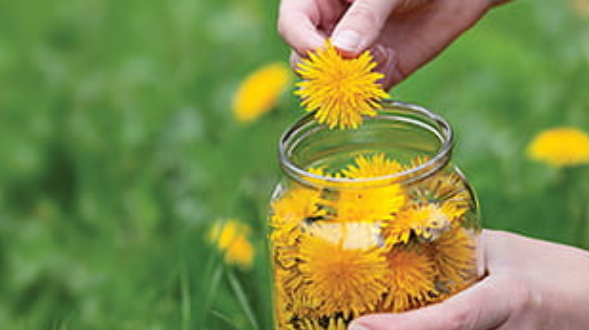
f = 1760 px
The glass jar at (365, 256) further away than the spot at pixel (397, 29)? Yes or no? no
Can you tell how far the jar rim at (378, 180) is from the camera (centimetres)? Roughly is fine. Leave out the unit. 76
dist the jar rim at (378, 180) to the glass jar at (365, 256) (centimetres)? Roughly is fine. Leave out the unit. 3
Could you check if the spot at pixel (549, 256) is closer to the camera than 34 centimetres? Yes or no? no
